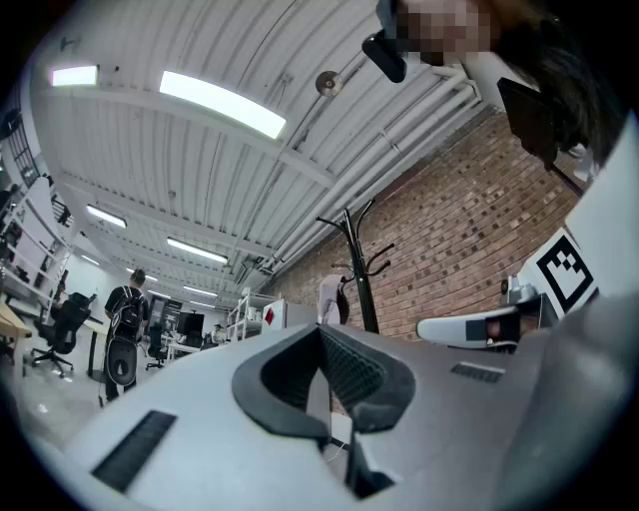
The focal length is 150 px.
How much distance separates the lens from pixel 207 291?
378.4 centimetres

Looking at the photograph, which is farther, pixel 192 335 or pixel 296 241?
pixel 192 335

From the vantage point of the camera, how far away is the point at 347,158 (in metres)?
1.68

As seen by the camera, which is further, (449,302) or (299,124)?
(299,124)

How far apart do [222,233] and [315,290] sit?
2.12 metres

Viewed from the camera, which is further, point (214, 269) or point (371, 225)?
point (214, 269)

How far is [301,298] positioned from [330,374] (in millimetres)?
2352

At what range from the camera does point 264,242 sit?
9.856 feet

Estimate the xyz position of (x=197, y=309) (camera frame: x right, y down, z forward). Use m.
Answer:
(-3.759, 1.739, 3.696)

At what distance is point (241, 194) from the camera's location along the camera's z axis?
6.508 feet

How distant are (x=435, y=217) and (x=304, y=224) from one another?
1571 mm

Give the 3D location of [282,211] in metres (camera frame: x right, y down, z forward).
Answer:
(-0.618, -0.687, 2.356)

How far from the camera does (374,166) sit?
4.730 ft

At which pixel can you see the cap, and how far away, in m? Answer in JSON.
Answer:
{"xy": [327, 298], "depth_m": 0.535}

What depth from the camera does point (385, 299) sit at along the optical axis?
4.037ft

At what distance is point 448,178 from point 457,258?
752 mm

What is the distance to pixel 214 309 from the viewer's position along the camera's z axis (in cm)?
403.1

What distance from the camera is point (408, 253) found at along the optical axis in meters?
1.20
